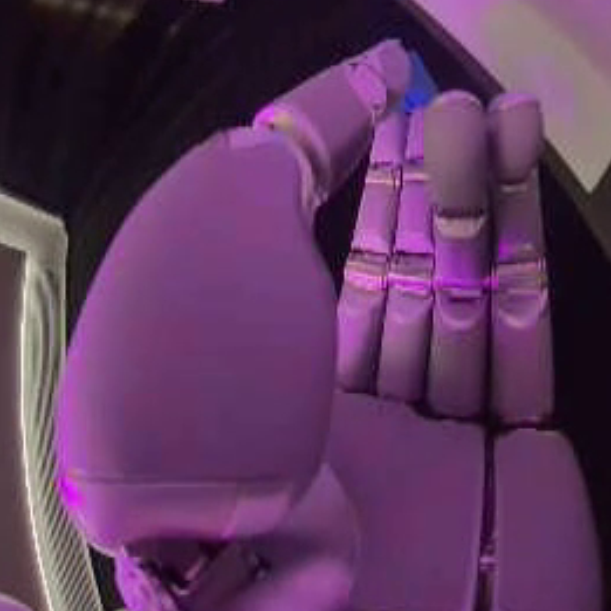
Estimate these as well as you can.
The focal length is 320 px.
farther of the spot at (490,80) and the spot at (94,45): The spot at (94,45)
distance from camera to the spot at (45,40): 860mm
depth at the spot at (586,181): 125mm
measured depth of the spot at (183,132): 1000mm
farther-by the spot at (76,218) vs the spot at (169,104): 441mm
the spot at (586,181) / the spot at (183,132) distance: 1147mm
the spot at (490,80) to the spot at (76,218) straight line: 2015mm
